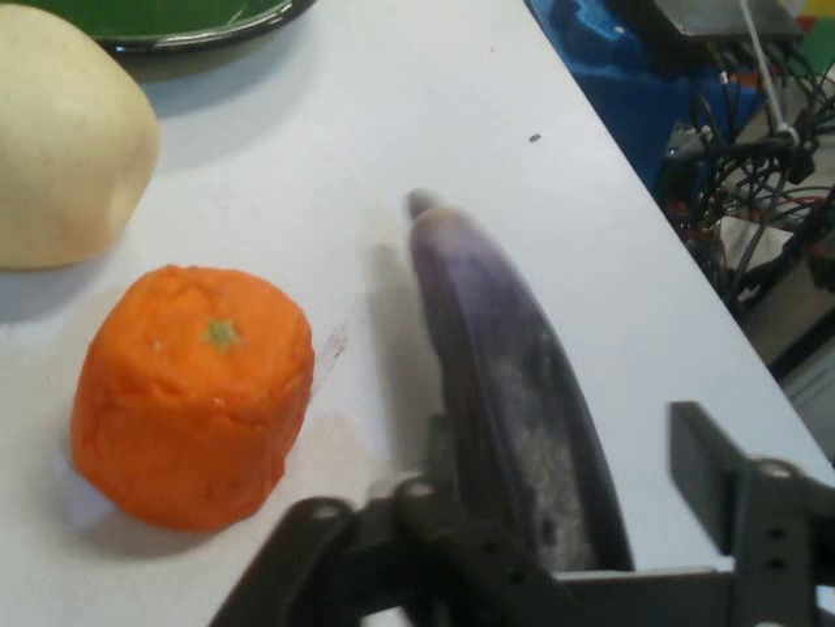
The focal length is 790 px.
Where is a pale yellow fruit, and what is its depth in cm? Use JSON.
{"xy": [58, 137], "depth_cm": 21.1}
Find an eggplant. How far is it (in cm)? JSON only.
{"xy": [496, 328], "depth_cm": 23.0}
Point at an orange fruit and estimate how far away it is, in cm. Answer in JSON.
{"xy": [197, 391], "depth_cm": 18.4}
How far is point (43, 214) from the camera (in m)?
0.218
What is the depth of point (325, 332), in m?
0.268
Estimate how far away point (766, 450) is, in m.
0.295
